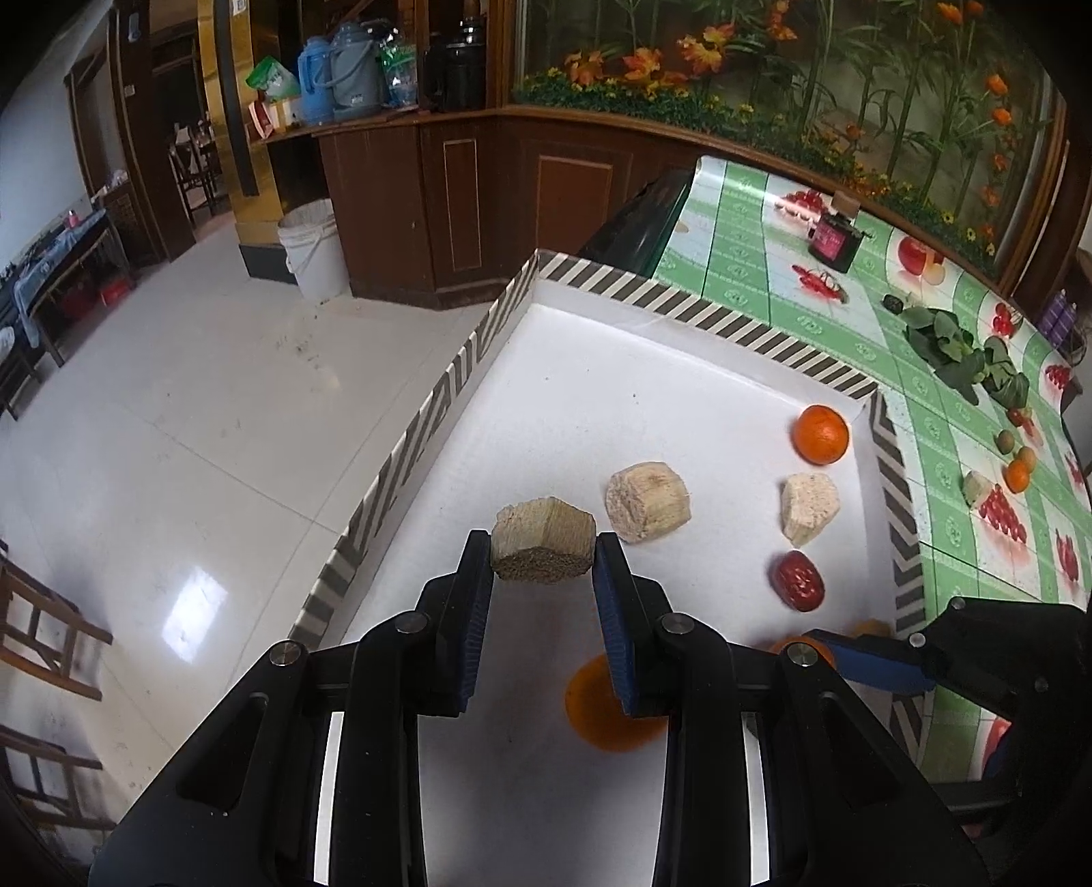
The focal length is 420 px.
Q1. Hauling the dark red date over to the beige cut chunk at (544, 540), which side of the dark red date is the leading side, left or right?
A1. left

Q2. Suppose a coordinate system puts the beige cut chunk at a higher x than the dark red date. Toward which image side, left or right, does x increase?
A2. left

